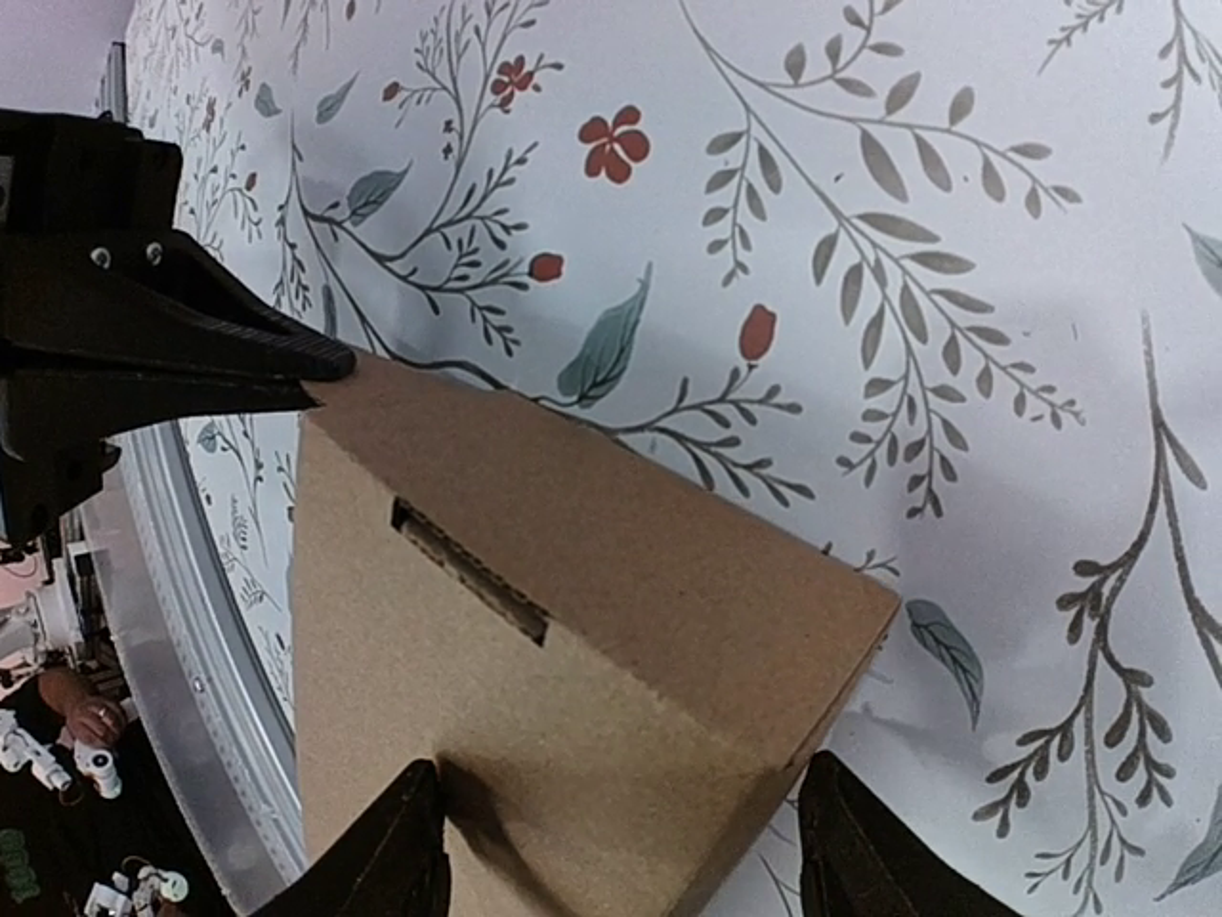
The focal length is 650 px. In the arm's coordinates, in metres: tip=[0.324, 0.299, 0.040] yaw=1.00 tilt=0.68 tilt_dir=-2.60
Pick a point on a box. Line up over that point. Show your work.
Box: pixel (621, 660)
Where the gripper would land: (621, 791)
Gap right in the picture ≈ 0.013 m
Gap up in the picture ≈ 0.034 m
Picture right, in the arm's axes = (cos(yaw), sin(yaw)) = (cos(1.00), sin(1.00)) = (0.540, 0.841)
Picture up, in the arm's axes = (-sin(yaw), cos(yaw)) = (-0.841, 0.540)
Move = gap right × picture right + gap up × picture up = 0.013 × (0.540, 0.841) + 0.034 × (-0.841, 0.540) = (-0.022, 0.029) m
Goal = tip + move = (0.324, 0.299) + (-0.022, 0.029) = (0.302, 0.328) m
Length of the move = √((-0.022)² + 0.029²) = 0.036 m
Already lined up (within 0.02 m)? 0.036 ≥ 0.02, so no
